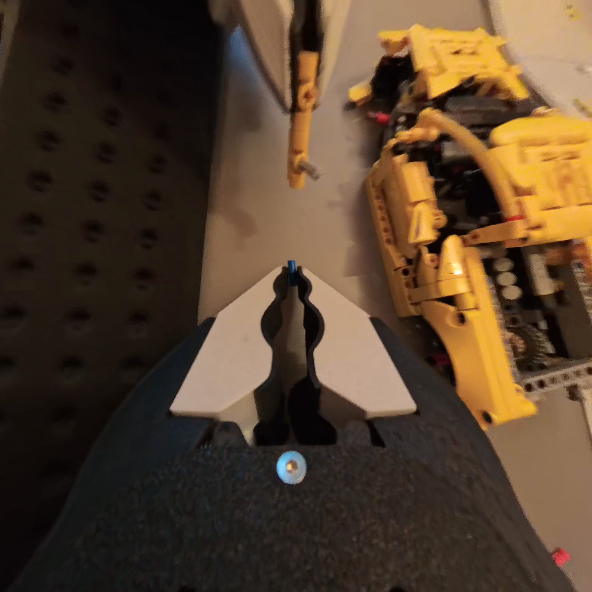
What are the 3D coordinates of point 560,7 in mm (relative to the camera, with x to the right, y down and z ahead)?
(250, -274, 235)

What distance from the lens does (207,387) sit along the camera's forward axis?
70 millimetres

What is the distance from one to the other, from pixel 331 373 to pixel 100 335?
0.111 meters

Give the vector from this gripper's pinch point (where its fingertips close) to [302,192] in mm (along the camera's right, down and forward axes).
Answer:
(6, -56, 18)

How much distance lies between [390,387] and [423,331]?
0.115 metres

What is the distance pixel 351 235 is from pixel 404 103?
0.089 metres

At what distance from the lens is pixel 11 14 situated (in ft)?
0.502

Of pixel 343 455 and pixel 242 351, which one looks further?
pixel 242 351

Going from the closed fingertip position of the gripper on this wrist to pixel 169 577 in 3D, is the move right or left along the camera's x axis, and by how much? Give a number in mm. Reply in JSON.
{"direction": "left", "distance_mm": 18}

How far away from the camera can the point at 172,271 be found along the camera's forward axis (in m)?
0.132

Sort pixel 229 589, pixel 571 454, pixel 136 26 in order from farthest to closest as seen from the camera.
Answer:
pixel 571 454, pixel 136 26, pixel 229 589

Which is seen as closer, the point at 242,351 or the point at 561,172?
the point at 242,351

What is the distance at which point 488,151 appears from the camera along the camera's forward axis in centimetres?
11.6

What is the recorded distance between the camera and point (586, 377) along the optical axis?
0.429ft

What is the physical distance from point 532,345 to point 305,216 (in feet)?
0.527

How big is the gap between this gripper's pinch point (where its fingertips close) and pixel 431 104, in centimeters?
14.1

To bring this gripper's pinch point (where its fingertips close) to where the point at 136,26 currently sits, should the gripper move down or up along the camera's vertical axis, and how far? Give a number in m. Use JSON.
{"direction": "up", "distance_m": 0.140}

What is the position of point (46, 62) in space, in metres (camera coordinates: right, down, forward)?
(-0.128, -0.120, 0.127)

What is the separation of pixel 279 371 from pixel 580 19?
1.403ft

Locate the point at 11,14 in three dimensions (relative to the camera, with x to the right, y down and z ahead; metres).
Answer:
(-0.175, -0.174, 0.153)

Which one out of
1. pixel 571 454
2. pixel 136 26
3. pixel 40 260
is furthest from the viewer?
pixel 571 454

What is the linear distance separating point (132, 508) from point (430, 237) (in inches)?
5.82

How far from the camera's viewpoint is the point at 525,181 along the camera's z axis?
11.3 cm

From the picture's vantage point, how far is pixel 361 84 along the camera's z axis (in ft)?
0.595

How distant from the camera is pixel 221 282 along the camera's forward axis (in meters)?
0.152

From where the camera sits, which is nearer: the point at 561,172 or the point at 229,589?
the point at 229,589

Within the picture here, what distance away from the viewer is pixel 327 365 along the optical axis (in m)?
0.076
